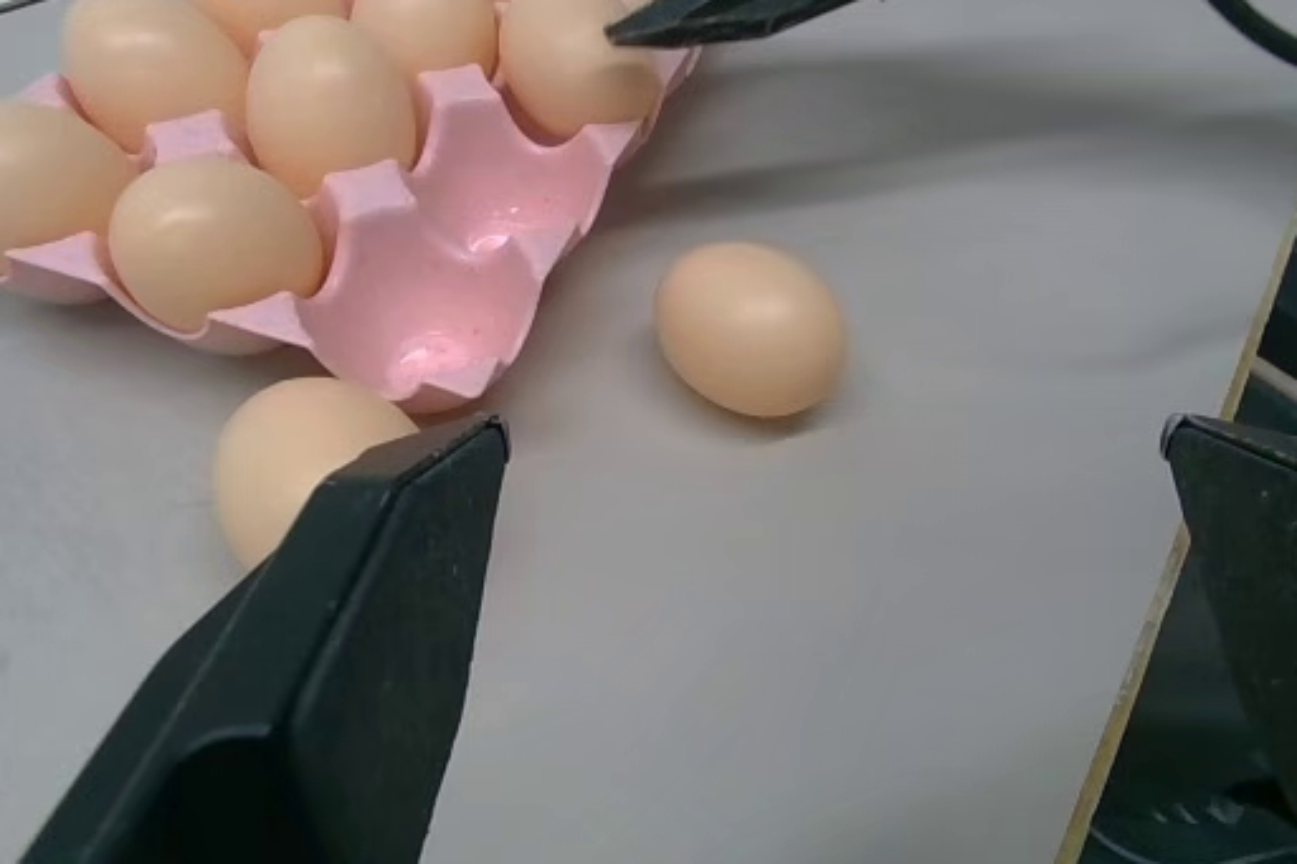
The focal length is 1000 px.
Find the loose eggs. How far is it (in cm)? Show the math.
Location: (751, 330)
Endpoints: (657, 330), (844, 330)
Span in the image = 844 - 657 = 187 px
Actual span ≈ 4.4 cm
Distance = focal length · actual span / span in the image = 1000 · 4.4 / 187 = 23.5 cm
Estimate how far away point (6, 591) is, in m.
0.183
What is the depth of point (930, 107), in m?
0.357
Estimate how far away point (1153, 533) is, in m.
0.240
